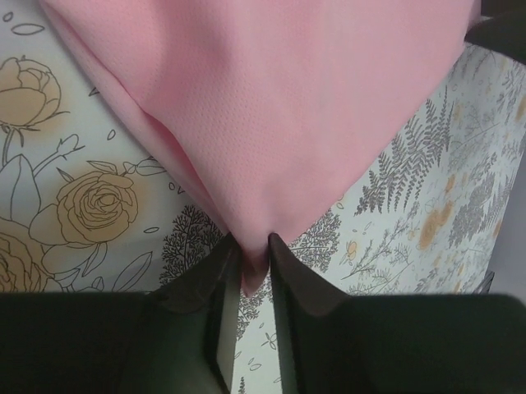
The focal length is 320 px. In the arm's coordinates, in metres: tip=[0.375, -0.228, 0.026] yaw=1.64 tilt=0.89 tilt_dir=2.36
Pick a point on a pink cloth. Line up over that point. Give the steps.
Pink cloth: pixel (267, 103)
Spot straight below the gripper: (238, 231)
Offset right in the picture ≈ -0.004 m
Offset up in the picture ≈ 0.060 m
Picture right, in the arm's axes = (cos(yaw), sin(yaw)) = (cos(1.64), sin(1.64)) = (-0.069, 0.998)
Picture up, in the arm's axes = (-sin(yaw), cos(yaw)) = (-0.998, -0.069)
Move = offset right × picture right + offset up × picture up = -0.004 × (-0.069, 0.998) + 0.060 × (-0.998, -0.069) = (-0.060, -0.008) m
Target = tip + move = (0.375, -0.228) + (-0.060, -0.008) = (0.315, -0.236) m
Length of the move = √((-0.060)² + (-0.008)²) = 0.061 m
Lined up already (within 0.02 m)? 0.061 ≥ 0.02, so no
